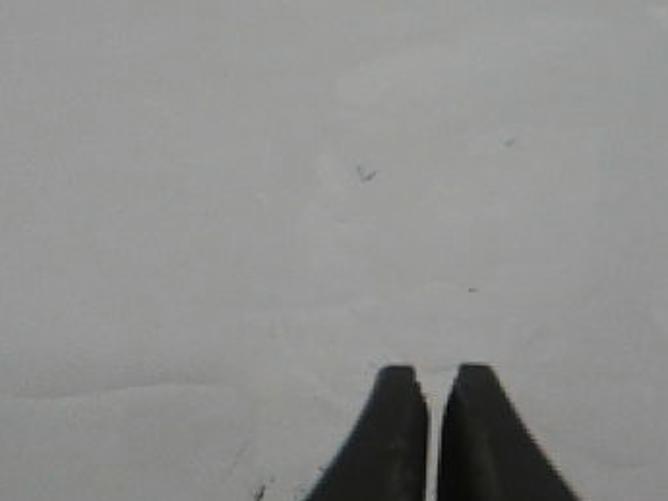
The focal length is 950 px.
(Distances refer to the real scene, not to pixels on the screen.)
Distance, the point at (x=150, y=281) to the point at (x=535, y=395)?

93 mm

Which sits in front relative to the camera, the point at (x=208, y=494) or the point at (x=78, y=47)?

The point at (x=78, y=47)

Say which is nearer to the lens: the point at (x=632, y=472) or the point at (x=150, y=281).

The point at (x=150, y=281)

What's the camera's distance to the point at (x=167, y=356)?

214 mm

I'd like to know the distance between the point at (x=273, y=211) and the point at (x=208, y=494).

70 mm

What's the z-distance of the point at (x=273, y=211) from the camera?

203 mm

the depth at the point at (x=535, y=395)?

228 mm

